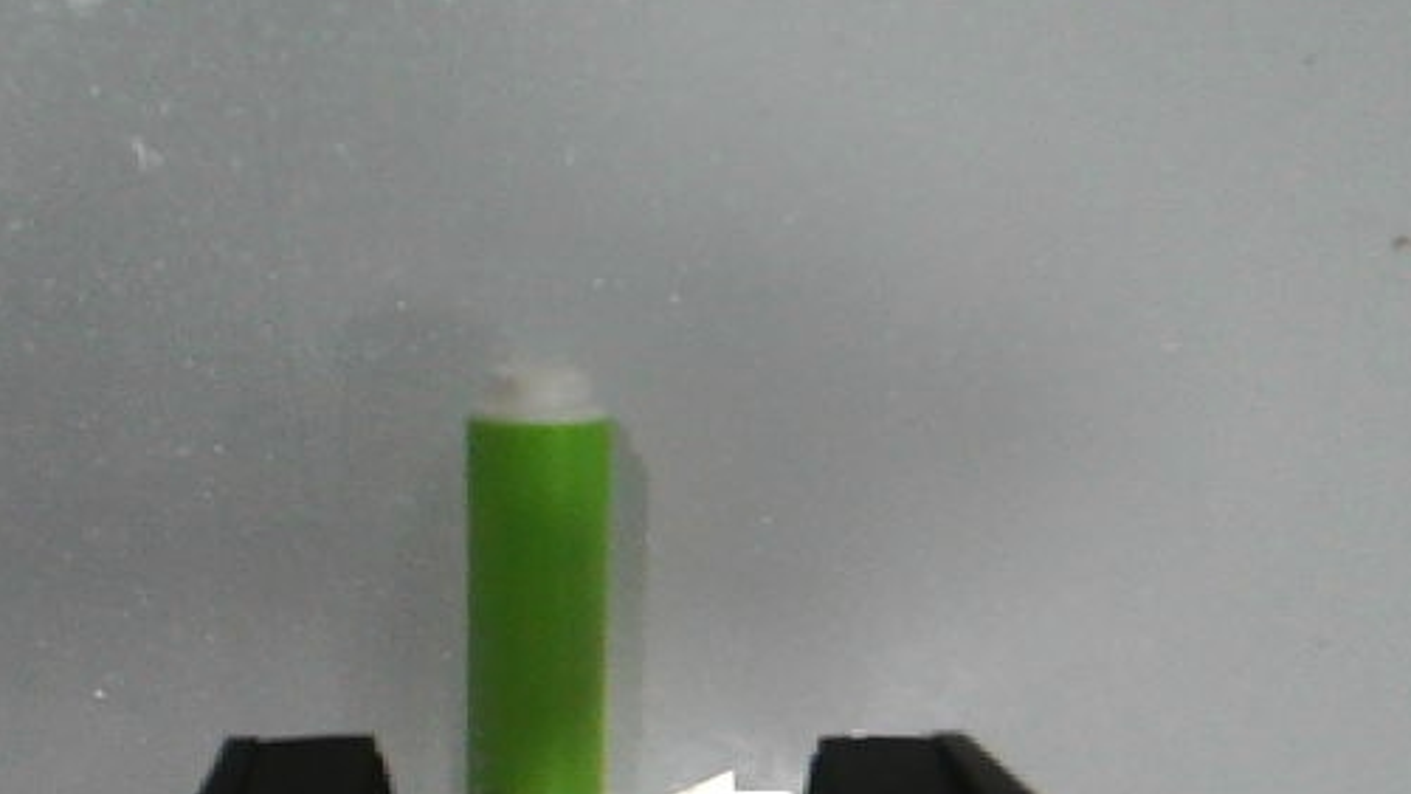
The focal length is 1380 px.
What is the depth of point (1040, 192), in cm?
15.2
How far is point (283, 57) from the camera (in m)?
0.150
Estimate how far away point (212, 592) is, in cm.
15.5
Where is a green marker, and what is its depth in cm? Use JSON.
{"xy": [539, 435], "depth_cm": 14.2}
